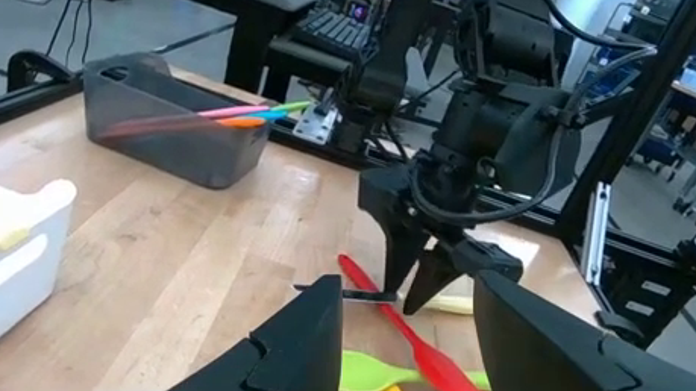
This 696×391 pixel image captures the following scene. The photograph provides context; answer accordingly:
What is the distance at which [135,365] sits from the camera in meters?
0.312

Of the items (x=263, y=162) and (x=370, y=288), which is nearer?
(x=370, y=288)

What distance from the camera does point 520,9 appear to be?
0.374 m

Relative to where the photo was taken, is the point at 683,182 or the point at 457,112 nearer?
the point at 457,112

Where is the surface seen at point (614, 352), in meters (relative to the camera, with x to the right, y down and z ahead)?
(0.037, 0.022, 0.066)

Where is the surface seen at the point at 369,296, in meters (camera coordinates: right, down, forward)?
(0.019, 0.090, 0.436)

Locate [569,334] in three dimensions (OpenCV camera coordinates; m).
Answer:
(0.033, 0.021, 0.073)

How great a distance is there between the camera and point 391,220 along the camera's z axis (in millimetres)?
398

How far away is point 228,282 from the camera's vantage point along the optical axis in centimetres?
41.0

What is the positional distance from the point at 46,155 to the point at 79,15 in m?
3.421

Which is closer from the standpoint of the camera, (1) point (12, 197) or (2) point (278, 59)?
(1) point (12, 197)

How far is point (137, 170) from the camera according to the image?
1.691ft

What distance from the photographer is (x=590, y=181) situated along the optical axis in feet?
2.259

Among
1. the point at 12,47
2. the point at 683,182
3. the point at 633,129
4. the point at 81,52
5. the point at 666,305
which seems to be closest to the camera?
the point at 633,129

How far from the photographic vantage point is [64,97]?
0.598 metres

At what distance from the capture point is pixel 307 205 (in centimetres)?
56.7

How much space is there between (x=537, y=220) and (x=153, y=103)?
0.540 metres

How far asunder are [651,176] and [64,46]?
498.2cm

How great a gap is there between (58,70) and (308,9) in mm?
641

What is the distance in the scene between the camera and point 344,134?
704 millimetres

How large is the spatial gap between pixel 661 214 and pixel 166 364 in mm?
4234

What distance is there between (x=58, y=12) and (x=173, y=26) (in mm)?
793

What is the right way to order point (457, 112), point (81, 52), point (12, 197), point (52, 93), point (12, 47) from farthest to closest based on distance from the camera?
point (81, 52) → point (12, 47) → point (52, 93) → point (457, 112) → point (12, 197)
